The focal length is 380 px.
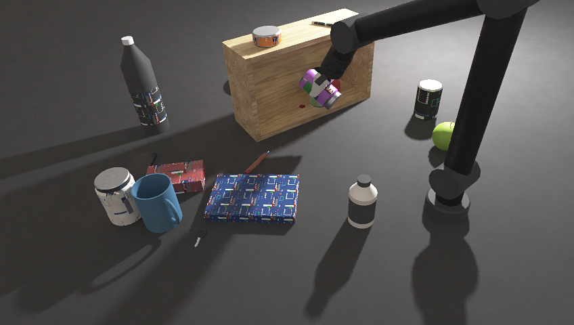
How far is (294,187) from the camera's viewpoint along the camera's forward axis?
0.982m

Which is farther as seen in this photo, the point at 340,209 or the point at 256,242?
the point at 340,209

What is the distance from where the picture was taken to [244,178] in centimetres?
102.4

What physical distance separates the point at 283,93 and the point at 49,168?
2.549ft

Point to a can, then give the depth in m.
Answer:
(428, 99), 1.179 m

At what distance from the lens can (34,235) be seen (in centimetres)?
94.3

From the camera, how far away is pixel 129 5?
2480 millimetres

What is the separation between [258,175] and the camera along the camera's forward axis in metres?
1.029

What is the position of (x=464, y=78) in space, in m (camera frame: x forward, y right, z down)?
(1.427, 0.665, -0.313)

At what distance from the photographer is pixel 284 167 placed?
108.7cm

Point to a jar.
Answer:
[117,196]

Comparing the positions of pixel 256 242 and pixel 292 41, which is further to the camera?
pixel 292 41

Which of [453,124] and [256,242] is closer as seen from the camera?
[256,242]

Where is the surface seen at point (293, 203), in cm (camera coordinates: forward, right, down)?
(93.8, 1.6, 10.1)

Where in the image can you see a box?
(183, 175)

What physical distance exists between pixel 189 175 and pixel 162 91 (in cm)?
61.7

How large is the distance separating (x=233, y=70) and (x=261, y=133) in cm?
20.8

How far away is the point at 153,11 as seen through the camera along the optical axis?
235.2 centimetres

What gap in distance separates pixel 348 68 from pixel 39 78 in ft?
4.400

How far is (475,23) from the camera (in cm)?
185.6
